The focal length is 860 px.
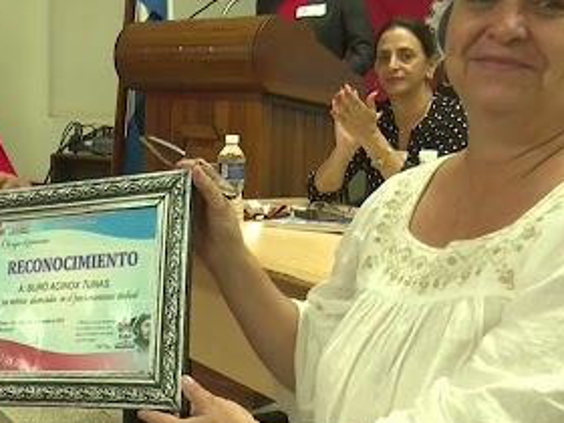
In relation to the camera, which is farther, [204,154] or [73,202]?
[204,154]

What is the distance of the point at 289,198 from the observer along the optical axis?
9.61ft

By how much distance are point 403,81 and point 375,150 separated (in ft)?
1.67

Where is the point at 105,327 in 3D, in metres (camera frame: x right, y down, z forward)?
(-0.22, 0.14, 1.06)

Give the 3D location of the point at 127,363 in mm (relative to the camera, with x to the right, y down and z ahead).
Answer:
(-186, 183, 1026)

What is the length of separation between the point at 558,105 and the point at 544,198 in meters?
0.10

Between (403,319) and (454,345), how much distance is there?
2.8 inches

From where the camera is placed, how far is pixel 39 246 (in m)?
1.14

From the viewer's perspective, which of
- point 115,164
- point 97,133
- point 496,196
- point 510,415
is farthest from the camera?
point 97,133

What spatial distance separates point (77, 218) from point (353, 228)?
1.19 ft

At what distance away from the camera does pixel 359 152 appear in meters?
3.12

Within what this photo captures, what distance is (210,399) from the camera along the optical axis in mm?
930

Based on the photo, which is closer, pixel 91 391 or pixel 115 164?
pixel 91 391

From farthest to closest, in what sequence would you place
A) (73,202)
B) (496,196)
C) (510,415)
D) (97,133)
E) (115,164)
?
(97,133), (115,164), (73,202), (496,196), (510,415)

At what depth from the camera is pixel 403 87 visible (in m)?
2.99

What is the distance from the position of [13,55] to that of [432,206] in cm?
383

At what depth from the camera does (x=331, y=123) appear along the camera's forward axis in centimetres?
309

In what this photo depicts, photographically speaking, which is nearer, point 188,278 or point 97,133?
point 188,278

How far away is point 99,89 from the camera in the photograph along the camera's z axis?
481 cm

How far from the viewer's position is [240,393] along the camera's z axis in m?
2.79

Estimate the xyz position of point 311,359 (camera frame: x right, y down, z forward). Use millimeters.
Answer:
(37, 196, 1160)

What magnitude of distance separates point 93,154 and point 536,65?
334 cm

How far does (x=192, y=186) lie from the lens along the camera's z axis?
3.75 ft
